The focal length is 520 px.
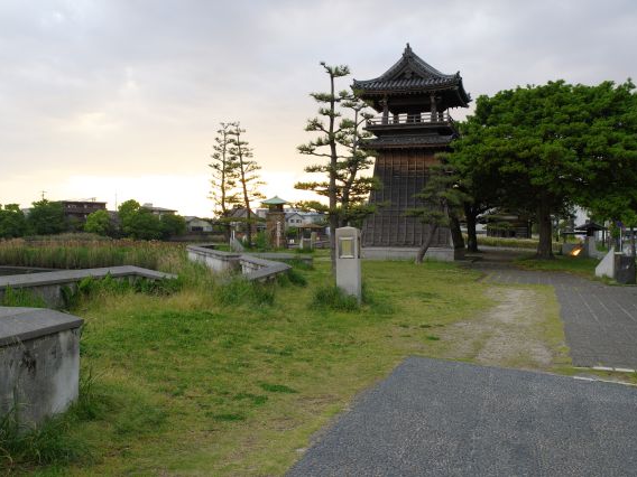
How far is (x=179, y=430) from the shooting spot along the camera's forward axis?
4.29 metres

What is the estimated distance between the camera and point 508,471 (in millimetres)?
3687

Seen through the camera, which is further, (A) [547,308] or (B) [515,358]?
(A) [547,308]

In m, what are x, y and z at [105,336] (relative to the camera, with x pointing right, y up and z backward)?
(-2.78, -1.29, -6.73)

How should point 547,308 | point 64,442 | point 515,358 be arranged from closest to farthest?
point 64,442
point 515,358
point 547,308

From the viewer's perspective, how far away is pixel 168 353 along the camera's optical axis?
645 cm

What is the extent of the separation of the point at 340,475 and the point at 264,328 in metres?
5.13

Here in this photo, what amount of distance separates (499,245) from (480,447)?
2070 inches

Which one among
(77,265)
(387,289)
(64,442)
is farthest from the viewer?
(77,265)

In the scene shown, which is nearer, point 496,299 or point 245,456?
point 245,456

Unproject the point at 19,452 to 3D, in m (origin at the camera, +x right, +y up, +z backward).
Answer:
(-2.02, -1.45, -3.45)

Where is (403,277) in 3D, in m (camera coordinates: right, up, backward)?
(3.23, -1.48, -19.97)

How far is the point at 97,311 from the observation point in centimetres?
844

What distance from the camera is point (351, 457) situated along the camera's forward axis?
385 centimetres

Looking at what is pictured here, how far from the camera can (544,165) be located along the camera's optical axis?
23.8m

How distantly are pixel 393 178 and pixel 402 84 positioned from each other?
5355mm

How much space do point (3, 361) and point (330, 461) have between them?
242 cm

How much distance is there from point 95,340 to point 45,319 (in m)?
2.49

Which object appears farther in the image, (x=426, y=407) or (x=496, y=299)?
(x=496, y=299)

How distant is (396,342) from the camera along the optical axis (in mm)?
8472

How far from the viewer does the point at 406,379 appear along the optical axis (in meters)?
6.05

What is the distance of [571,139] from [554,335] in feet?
54.4

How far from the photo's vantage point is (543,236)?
93.9 feet
